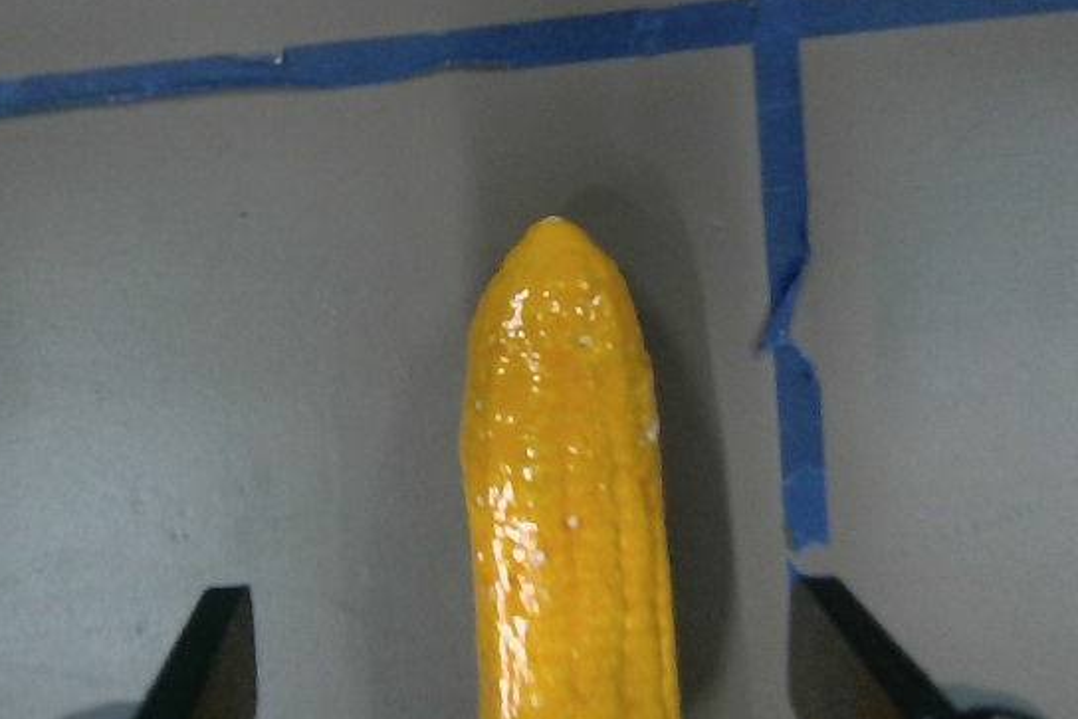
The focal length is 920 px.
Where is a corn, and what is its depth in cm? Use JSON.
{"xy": [559, 428], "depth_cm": 17.3}
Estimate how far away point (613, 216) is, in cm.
20.3
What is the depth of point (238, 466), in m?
0.211
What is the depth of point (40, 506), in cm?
21.3
